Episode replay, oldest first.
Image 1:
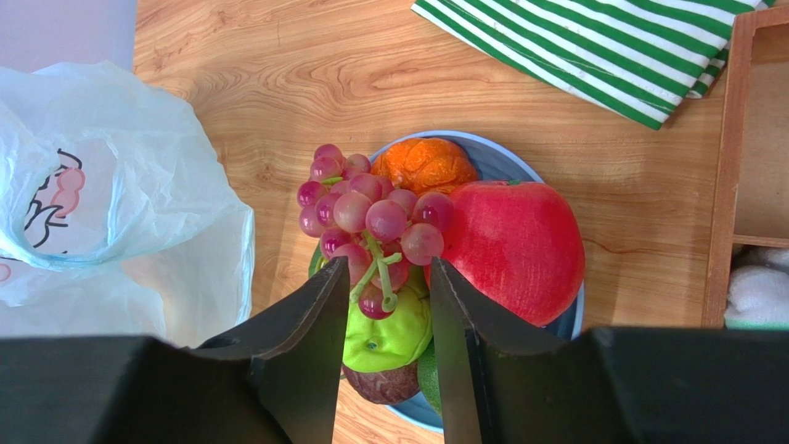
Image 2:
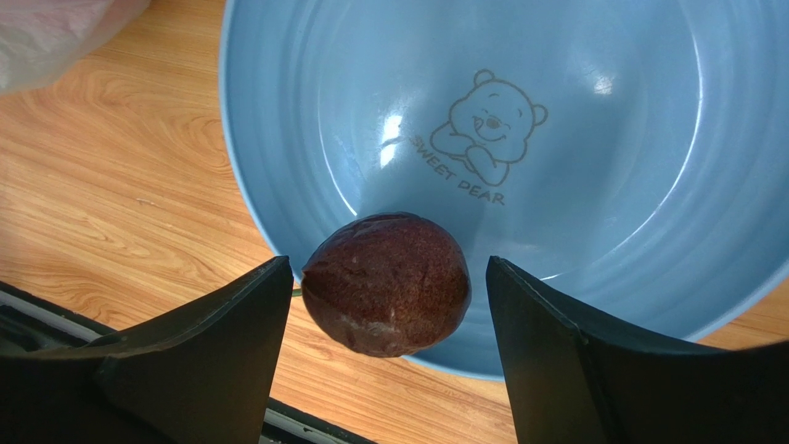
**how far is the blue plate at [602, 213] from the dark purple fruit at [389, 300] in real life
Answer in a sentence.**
Taking depth into account, the dark purple fruit at [389, 300] and the blue plate at [602, 213] are 8.5 centimetres apart.

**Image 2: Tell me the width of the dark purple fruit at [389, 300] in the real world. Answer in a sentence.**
To fit around the dark purple fruit at [389, 300], the fingers should spread 6.0 centimetres.

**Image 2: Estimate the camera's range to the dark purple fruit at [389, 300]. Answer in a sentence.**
Looking through the camera, the dark purple fruit at [389, 300] is about 13.1 centimetres away.

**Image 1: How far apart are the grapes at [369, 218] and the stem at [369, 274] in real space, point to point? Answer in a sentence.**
distance from the grapes at [369, 218] to the stem at [369, 274] is roughly 2.4 centimetres

